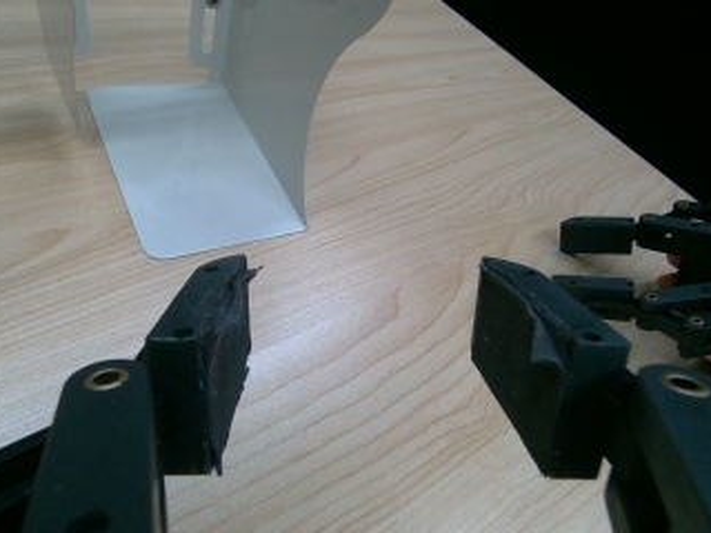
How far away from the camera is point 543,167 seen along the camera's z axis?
388mm

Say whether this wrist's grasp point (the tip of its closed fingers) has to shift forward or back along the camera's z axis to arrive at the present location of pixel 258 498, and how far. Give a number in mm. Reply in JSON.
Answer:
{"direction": "forward", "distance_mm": 57}

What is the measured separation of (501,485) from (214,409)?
0.563 ft

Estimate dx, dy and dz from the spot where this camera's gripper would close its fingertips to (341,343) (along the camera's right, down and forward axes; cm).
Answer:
(-0.7, 2.8, 11.0)

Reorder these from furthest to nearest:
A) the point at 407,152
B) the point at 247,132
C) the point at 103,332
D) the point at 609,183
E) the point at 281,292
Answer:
the point at 609,183, the point at 407,152, the point at 247,132, the point at 281,292, the point at 103,332

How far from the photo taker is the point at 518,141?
1.323 feet

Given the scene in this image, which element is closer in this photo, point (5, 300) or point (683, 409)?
point (683, 409)

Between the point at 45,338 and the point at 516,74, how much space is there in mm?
468

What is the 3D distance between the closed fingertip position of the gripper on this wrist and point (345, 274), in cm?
13.8

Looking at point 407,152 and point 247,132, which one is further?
point 407,152

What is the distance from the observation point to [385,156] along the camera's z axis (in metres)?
0.329

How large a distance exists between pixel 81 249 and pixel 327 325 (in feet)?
0.386

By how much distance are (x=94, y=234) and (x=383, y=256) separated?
0.482 ft

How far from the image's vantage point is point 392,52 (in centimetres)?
43.2

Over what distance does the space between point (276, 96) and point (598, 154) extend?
306mm

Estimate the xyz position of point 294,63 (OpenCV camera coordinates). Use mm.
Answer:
(-31, -101, 237)

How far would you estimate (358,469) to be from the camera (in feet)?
0.624

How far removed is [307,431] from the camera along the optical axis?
0.193 m

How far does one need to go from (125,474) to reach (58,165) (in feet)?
0.771

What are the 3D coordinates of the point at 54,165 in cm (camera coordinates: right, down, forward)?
(-15.3, -5.1, 23.2)

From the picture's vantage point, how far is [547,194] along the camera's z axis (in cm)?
36.5

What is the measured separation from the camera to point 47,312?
0.608 ft

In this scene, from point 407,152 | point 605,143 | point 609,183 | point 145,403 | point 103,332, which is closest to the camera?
point 145,403

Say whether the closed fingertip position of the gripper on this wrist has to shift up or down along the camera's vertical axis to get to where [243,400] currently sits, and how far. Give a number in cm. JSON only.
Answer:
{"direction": "down", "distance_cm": 4.7}

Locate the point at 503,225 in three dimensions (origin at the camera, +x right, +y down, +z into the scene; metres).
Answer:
(0.095, -0.027, 0.323)

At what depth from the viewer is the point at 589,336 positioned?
0.074 meters

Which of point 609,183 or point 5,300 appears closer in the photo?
point 5,300
